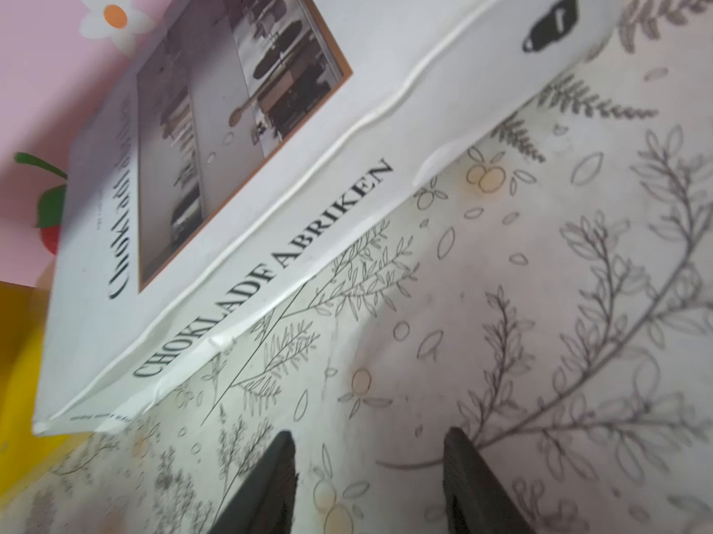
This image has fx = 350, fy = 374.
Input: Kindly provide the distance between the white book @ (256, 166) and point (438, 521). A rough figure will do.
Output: 11 cm
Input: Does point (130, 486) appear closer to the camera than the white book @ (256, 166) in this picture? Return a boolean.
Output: false
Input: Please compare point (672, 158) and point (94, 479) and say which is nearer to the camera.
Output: point (672, 158)
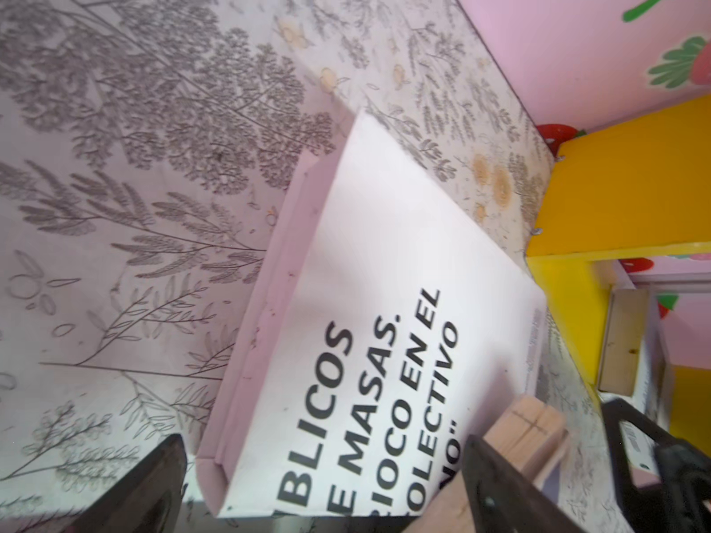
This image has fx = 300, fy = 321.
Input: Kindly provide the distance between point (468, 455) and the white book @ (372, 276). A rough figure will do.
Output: 7 cm
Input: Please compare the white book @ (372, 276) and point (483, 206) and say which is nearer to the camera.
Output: the white book @ (372, 276)
